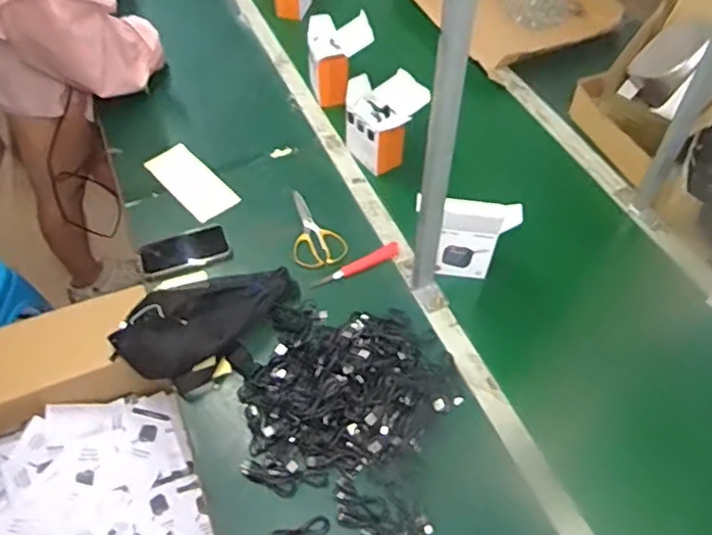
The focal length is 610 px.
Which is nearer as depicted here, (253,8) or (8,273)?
(8,273)

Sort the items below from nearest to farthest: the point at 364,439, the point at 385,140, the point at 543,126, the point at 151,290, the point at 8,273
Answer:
1. the point at 364,439
2. the point at 151,290
3. the point at 385,140
4. the point at 543,126
5. the point at 8,273

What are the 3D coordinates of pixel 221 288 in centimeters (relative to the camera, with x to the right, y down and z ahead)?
(-21.4, 3.3, 97.9)

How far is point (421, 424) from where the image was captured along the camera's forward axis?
0.854 meters

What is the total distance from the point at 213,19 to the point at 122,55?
397 millimetres

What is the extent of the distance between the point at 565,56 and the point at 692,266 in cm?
53.7

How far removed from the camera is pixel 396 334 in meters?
0.955

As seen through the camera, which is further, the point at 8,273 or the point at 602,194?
the point at 8,273

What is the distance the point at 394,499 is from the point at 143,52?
3.341 ft

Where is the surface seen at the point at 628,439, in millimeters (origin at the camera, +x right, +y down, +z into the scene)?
(479, 302, 1078)

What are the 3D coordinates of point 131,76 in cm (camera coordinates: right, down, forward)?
(-46.6, -39.6, 127.1)

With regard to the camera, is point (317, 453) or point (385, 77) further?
point (385, 77)

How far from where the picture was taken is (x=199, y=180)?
3.805 ft

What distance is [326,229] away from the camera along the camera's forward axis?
1.102 meters

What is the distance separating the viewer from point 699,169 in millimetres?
1020

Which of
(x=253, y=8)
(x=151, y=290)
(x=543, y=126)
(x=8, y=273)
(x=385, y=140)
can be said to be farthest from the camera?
(x=253, y=8)

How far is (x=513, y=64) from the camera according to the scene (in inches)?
54.16

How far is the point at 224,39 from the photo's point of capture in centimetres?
150.9

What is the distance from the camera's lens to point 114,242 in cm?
190.8

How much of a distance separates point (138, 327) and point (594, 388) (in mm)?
808

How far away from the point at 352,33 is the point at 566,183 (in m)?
0.529

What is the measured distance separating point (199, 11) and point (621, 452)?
140.8cm

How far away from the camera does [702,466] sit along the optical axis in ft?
3.358
